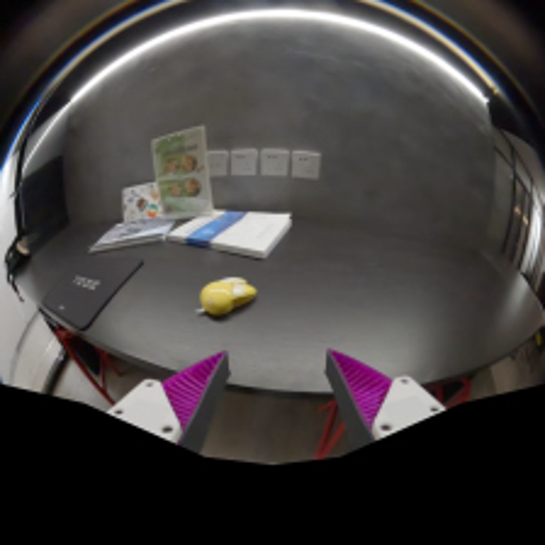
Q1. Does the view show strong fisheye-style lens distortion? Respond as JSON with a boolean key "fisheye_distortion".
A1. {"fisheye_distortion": true}

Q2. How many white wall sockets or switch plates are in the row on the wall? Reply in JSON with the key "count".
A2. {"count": 4}

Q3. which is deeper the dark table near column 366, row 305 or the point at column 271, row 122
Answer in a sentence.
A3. The point at column 271, row 122 is further away.

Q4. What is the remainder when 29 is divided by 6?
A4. Five

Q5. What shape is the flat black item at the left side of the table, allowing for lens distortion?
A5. Rectangular

